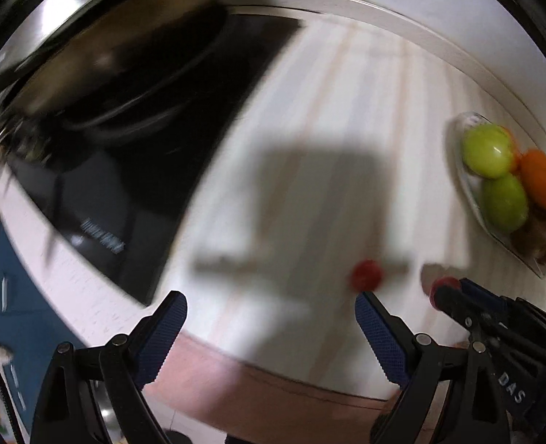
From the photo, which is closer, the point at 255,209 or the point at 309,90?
the point at 255,209

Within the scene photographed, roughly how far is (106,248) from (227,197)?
137 millimetres

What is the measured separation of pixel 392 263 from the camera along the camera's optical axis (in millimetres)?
168

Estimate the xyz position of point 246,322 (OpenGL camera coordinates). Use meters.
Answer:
(-0.021, -0.080, -0.164)

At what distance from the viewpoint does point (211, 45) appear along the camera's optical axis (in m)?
0.156

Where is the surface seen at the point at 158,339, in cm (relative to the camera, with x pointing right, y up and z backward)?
(-4.7, -4.8, -7.4)

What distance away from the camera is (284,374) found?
0.154 meters

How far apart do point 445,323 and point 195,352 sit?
9.24 inches

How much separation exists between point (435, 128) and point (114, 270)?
377 millimetres

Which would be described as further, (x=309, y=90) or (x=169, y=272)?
(x=309, y=90)

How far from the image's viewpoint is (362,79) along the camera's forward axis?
20.8cm

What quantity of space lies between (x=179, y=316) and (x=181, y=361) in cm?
10.1

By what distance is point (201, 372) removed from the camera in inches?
6.15

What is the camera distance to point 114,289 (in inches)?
6.81

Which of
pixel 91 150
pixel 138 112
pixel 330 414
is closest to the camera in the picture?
pixel 330 414

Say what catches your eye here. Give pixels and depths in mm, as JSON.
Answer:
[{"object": "black cooktop", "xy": [104, 238], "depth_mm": 180}]

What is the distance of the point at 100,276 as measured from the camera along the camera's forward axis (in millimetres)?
176

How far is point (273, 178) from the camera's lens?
0.613ft
